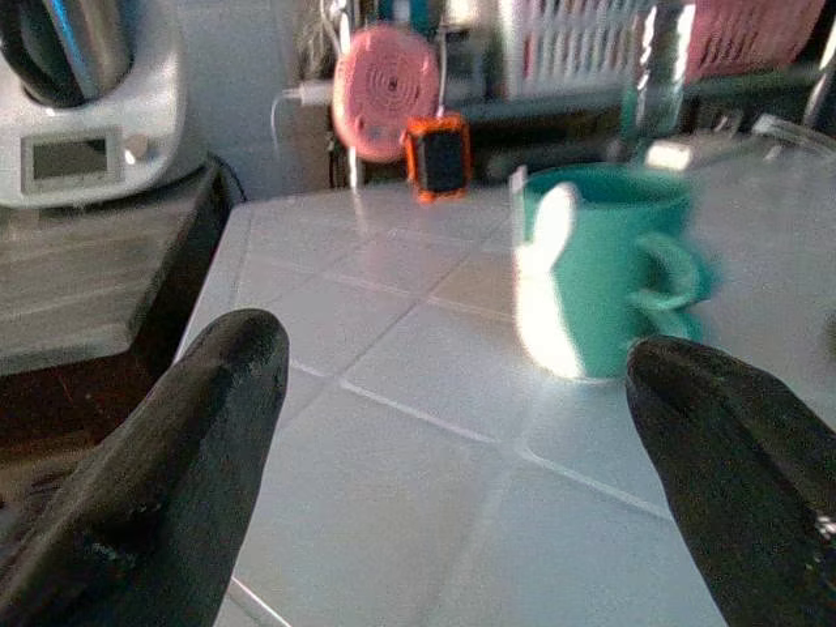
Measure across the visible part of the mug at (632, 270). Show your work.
Actual span: about 8.7 cm
Edge pixels: (515, 274), (707, 268)
Span in the image = sqrt((707 - 515)^2 + (274 - 268)^2) = 192 px
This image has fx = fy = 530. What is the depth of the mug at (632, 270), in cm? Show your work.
Distance from the camera = focal length * actual span / span in the image = 530 * 8.7 / 192 = 24.0 cm
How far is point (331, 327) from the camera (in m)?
0.346
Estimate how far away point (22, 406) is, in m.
0.383
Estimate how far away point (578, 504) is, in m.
0.198
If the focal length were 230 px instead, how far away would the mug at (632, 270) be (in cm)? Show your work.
Distance from the camera = focal length * actual span / span in the image = 230 * 8.7 / 192 = 10.4 cm
